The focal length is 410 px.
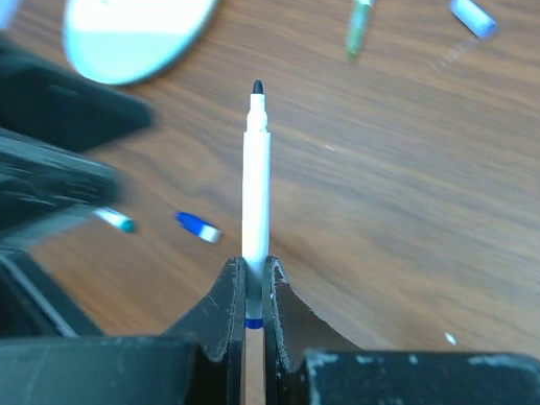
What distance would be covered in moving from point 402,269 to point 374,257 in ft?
0.07

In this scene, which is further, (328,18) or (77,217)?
(328,18)

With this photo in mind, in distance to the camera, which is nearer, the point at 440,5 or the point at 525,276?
the point at 525,276

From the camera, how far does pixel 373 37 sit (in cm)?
31.6

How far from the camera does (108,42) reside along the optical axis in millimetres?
442

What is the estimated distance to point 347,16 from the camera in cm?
33.0

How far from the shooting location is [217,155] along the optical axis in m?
0.35

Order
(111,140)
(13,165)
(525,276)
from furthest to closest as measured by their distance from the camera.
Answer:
1. (525,276)
2. (111,140)
3. (13,165)

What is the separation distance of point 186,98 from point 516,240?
0.29 m

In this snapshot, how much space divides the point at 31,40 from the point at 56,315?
360 mm

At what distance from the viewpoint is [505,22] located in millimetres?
277

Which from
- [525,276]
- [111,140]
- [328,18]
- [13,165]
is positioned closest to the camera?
[13,165]

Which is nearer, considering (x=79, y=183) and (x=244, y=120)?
(x=79, y=183)

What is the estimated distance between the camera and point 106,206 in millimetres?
128

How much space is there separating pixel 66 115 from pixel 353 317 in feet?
0.69

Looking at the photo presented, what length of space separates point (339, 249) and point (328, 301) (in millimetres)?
36

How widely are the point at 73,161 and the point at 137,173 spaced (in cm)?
27.4

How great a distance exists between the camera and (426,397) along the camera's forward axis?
3.1 centimetres

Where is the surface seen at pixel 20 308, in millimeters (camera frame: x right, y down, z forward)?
(-256, 109, 407)

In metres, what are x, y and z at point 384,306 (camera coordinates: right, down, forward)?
(0.075, 0.068, 0.268)

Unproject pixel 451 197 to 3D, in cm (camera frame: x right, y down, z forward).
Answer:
(11.7, -0.3, 26.6)

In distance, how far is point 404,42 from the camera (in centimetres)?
30.4

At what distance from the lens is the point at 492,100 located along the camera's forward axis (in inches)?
10.59
